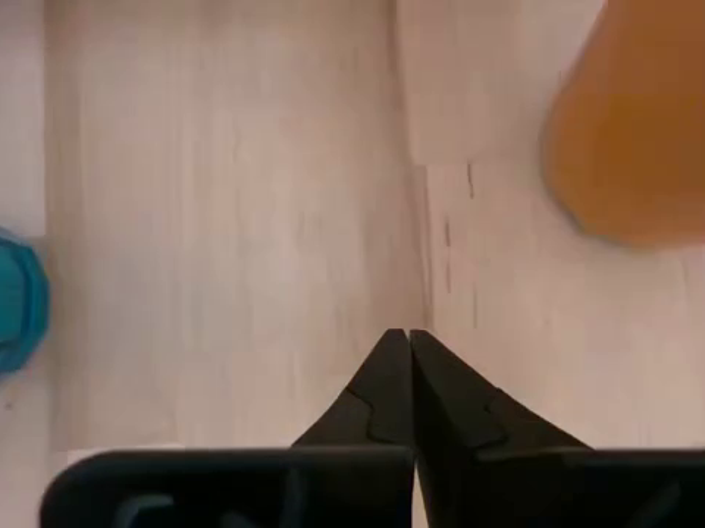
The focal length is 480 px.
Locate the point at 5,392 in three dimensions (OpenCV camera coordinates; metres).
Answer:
(-0.124, 0.046, 0.173)

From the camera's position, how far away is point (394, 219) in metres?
0.172

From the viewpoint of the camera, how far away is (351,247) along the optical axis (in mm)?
171

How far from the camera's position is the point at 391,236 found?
171mm

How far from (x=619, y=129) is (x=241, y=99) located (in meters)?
0.128

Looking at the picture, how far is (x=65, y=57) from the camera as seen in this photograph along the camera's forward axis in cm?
18.5

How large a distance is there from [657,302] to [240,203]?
0.153 metres

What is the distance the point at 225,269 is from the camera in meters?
0.173

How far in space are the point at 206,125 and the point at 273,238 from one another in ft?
0.164

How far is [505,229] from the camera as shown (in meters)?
0.169

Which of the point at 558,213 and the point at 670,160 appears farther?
the point at 558,213

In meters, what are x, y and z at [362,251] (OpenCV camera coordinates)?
(0.004, -0.004, 0.171)

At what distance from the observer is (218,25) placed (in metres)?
0.183

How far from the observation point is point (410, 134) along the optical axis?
175 millimetres

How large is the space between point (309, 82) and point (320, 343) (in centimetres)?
9.7

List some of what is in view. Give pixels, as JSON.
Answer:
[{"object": "orange mug", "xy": [696, 118]}]

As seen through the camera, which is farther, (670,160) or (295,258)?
(295,258)
